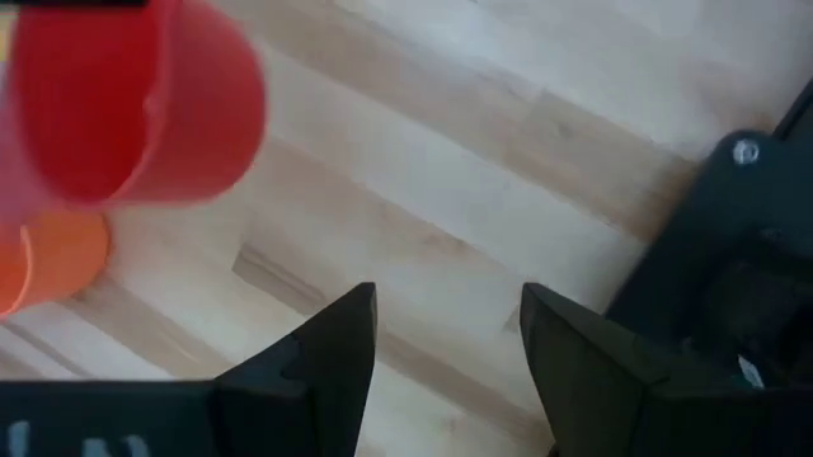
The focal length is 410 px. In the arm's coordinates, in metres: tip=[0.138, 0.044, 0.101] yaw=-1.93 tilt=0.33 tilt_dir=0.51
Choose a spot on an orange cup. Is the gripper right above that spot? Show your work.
Orange cup: at (52, 254)
Where the gripper would land: (487, 235)
Error right in the picture: about -0.234 m
Error up in the picture: about -0.012 m
Picture right, in the arm's axes = (cos(yaw), sin(yaw)) = (cos(-1.93), sin(-1.93)) = (-0.352, -0.936)
Picture up, in the arm's axes = (-sin(yaw), cos(yaw)) = (0.936, -0.352)
Move = error right * picture right + error up * picture up = -0.234 * (-0.352, -0.936) + (-0.012) * (0.936, -0.352) = (0.071, 0.223) m
Goal = tip + move = (0.138, 0.044) + (0.071, 0.223) = (0.209, 0.267) m
Length of the move = sqrt(0.071^2 + 0.223^2) = 0.234 m
Lined up (within 0.02 m)? 0.234 >= 0.02, so no
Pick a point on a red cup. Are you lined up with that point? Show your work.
Red cup: at (134, 93)
Where the gripper would land: (487, 235)
Error right in the picture: about -0.112 m
Error up in the picture: about 0.060 m
Picture right, in the arm's axes = (cos(yaw), sin(yaw)) = (cos(-1.93), sin(-1.93)) = (-0.352, -0.936)
Picture up, in the arm's axes = (-sin(yaw), cos(yaw)) = (0.936, -0.352)
Move = error right * picture right + error up * picture up = -0.112 * (-0.352, -0.936) + 0.060 * (0.936, -0.352) = (0.096, 0.084) m
Goal = tip + move = (0.138, 0.044) + (0.096, 0.084) = (0.234, 0.128) m
Length of the move = sqrt(0.096^2 + 0.084^2) = 0.128 m
Lined up (within 0.02 m)? 0.128 >= 0.02, so no
